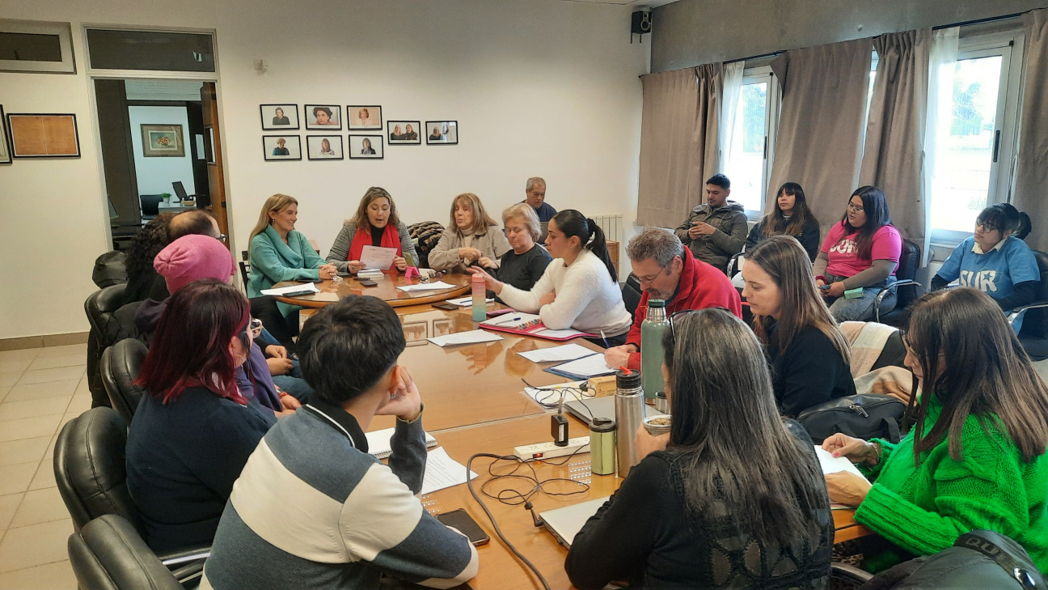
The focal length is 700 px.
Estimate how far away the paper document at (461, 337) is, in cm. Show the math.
Edge pixels: (429, 341), (495, 334)
Real size ≈ 30.9 cm
Apparent size = sqrt((495 - 429)^2 + (341 - 334)^2) = 66 px
Depth = focal length * real size / apparent size = 700 * 30.9 / 66 = 327.7 cm
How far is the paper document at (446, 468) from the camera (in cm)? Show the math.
Edge pixels: (440, 446), (440, 490)
Real size ≈ 11.6 cm
Apparent size = 490 - 446 = 44 px
Depth = focal length * real size / apparent size = 700 * 11.6 / 44 = 184.5 cm
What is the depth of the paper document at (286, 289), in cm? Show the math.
Edge pixels: (261, 295), (318, 287)
Real size ≈ 35.0 cm
Apparent size = sqrt((318 - 261)^2 + (295 - 287)^2) = 58 px
Depth = focal length * real size / apparent size = 700 * 35.0 / 58 = 422.4 cm
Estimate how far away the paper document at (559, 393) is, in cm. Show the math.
Edge pixels: (529, 397), (595, 390)
Real size ≈ 23.1 cm
Apparent size = sqrt((595 - 529)^2 + (397 - 390)^2) = 66 px
Depth = focal length * real size / apparent size = 700 * 23.1 / 66 = 245.0 cm
